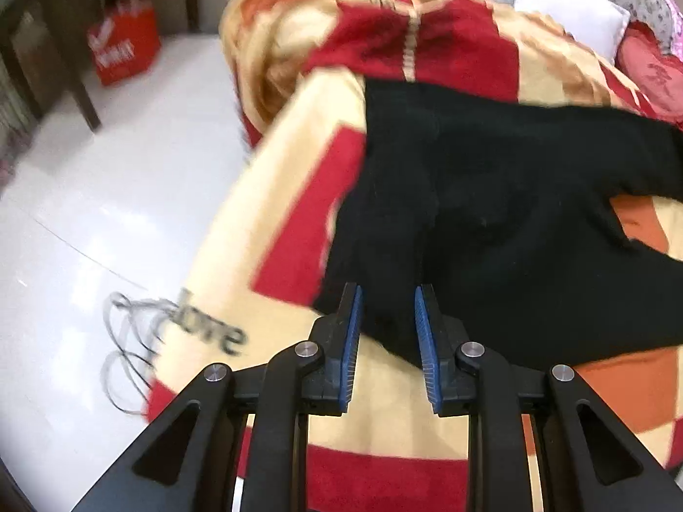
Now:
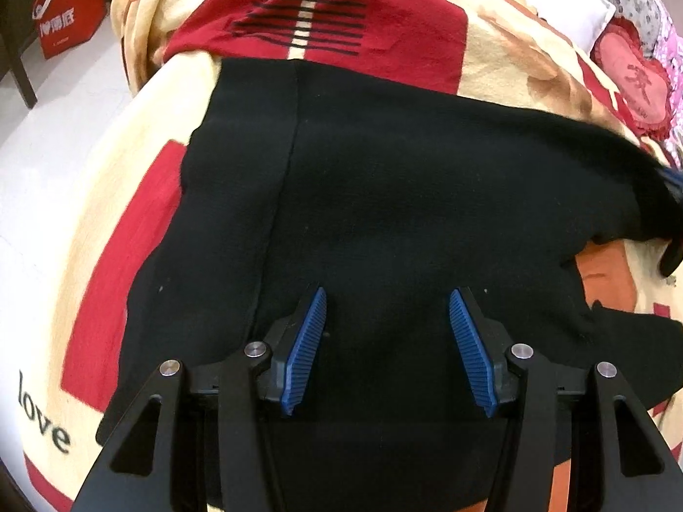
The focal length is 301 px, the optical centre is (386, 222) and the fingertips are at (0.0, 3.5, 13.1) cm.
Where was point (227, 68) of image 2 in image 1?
[370, 80]
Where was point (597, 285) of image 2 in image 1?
[632, 230]
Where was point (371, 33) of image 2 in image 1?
[457, 60]
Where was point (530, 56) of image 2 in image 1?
[562, 68]
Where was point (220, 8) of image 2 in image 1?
[345, 39]
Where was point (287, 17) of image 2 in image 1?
[396, 46]
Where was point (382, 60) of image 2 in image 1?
[468, 79]
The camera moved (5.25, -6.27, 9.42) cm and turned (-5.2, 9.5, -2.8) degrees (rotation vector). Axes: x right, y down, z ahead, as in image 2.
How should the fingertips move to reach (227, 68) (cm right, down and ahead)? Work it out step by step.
In image 1: (370, 80)
Lens distortion: too large to triangulate
Estimated depth ≈ 15.8 cm
Right of the camera ≈ -10.4 cm
Down from the camera ≈ -10.1 cm
Offset = (right, down, depth) - fingertips = (-10.4, -10.1, 15.8) - (0.0, 3.5, 13.1) = (-10.4, -13.6, 2.7) cm
Would closing now pinch that exact spot? no
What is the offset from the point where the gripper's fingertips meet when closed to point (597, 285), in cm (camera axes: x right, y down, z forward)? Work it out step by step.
In image 1: (632, 230)
Lens distortion: too large to triangulate
Estimated depth ≈ 22.1 cm
Right of the camera ≈ 19.2 cm
Down from the camera ≈ 5.8 cm
Offset = (right, down, depth) - fingertips = (19.2, 5.8, 22.1) - (0.0, 3.5, 13.1) = (19.2, 2.3, 9.0) cm
Would closing now pinch that exact spot? no
